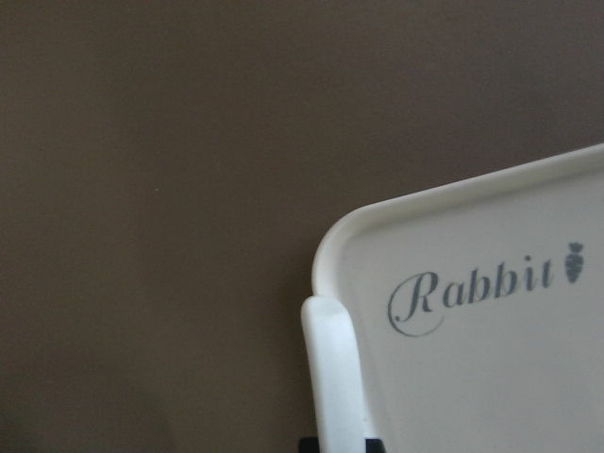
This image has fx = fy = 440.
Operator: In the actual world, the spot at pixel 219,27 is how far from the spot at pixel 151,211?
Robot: about 105 mm
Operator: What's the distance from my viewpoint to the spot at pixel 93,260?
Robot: about 243 mm
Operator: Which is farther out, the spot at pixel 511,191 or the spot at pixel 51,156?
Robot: the spot at pixel 51,156
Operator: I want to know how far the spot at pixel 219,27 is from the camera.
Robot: about 231 mm
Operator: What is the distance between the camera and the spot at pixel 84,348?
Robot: about 242 mm
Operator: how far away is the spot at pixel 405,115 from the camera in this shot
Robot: about 208 mm
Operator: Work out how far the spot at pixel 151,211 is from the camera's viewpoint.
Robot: about 236 mm
